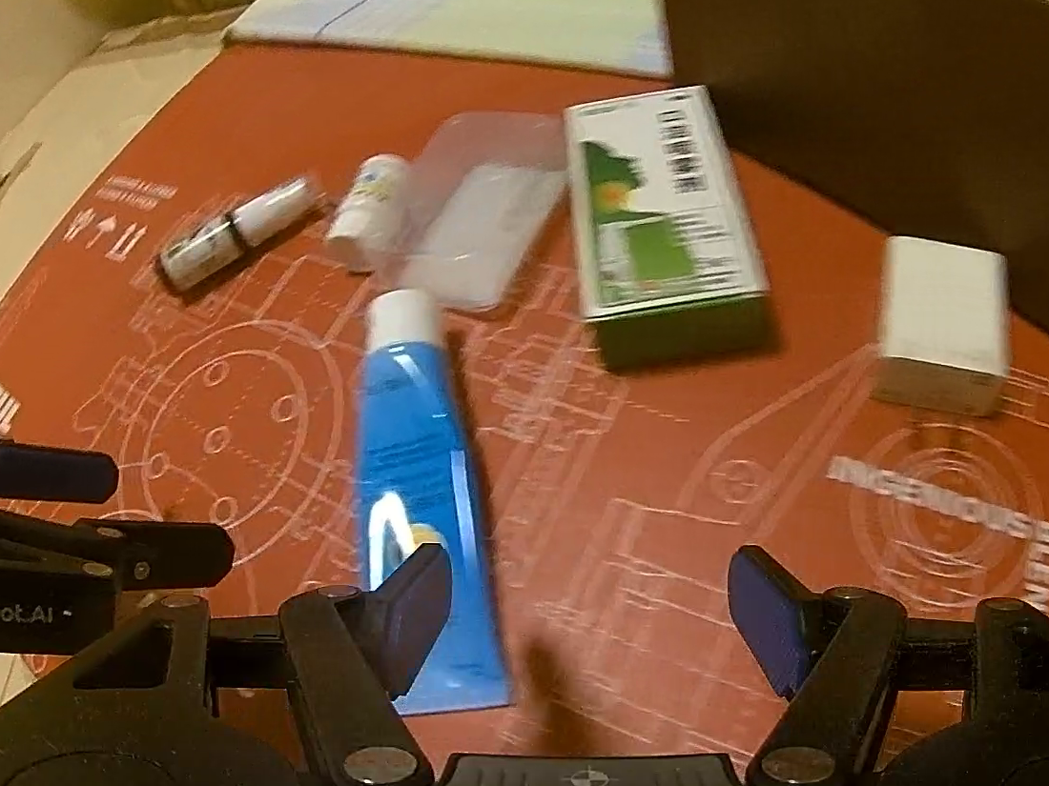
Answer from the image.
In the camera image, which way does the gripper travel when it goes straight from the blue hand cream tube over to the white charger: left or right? right
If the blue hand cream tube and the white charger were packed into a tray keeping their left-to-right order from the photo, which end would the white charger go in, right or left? right
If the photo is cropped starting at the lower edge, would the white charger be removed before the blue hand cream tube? no
